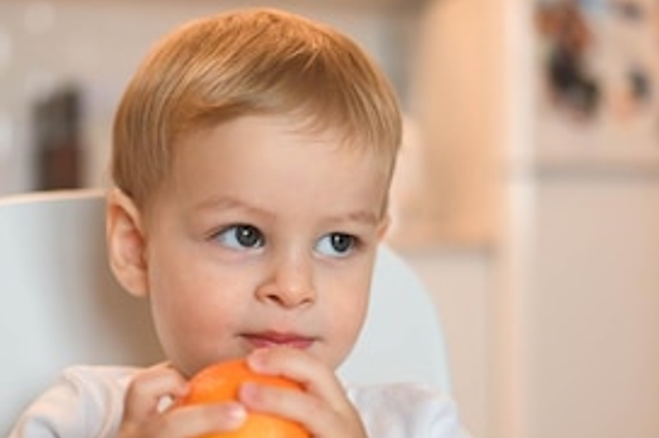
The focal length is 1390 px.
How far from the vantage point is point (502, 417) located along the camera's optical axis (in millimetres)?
3071

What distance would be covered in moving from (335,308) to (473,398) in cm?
222

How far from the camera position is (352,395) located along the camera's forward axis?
104 cm

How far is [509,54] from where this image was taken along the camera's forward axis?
3036 millimetres

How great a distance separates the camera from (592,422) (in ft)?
10.2

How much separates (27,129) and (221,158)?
2553 millimetres

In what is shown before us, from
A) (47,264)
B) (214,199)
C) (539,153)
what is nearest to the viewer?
(214,199)

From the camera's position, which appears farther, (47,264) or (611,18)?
(611,18)

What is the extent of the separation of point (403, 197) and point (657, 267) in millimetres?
596

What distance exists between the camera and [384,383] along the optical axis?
110 centimetres

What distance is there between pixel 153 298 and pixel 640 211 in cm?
236

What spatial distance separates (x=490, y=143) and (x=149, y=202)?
7.18ft

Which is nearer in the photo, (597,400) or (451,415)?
(451,415)

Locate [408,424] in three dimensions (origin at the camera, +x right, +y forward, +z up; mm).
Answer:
(56, 999, -148)

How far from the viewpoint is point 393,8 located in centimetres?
364

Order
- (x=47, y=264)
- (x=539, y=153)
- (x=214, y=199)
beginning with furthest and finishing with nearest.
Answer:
(x=539, y=153)
(x=47, y=264)
(x=214, y=199)

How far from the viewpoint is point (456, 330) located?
3059 mm

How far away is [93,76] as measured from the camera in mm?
3409

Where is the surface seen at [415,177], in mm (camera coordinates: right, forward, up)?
(200, 3255, 96)

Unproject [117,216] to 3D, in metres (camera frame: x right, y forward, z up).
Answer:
(-0.15, 1.00, 0.00)

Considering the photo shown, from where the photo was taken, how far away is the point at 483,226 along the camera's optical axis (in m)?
3.13

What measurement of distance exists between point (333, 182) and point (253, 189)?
53 millimetres

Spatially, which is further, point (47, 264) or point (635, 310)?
point (635, 310)
